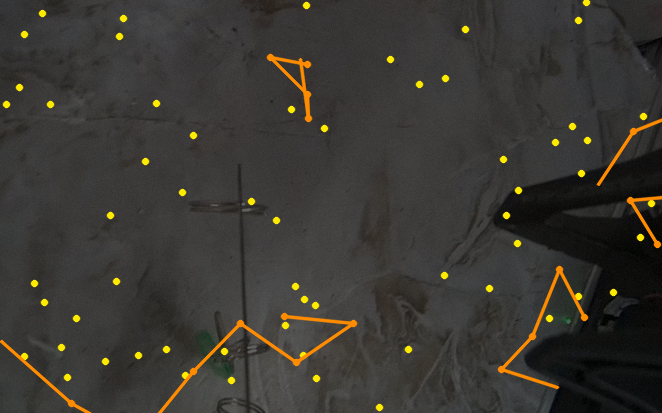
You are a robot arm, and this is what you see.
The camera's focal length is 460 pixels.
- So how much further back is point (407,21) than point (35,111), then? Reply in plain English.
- The camera's distance to point (407,21) is greater than its distance to point (35,111) by 13.7 cm.
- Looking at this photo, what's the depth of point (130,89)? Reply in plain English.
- From the lens, point (130,89) is about 22.8 cm away.
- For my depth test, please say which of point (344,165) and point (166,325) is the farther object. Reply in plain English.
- Of the pair point (344,165) and point (166,325), the one farther out is point (344,165).
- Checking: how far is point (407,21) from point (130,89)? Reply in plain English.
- The distance of point (407,21) from point (130,89) is about 20.2 cm.
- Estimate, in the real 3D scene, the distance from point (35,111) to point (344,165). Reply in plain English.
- The vector from point (35,111) to point (344,165) has a length of 17.8 cm.
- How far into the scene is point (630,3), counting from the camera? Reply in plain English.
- The depth at point (630,3) is 54.7 cm.
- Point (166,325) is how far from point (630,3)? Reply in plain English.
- The Euclidean distance from point (630,3) to point (166,325) measures 56.9 cm.
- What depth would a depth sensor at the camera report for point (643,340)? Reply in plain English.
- The photo places point (643,340) at a depth of 12.3 cm.
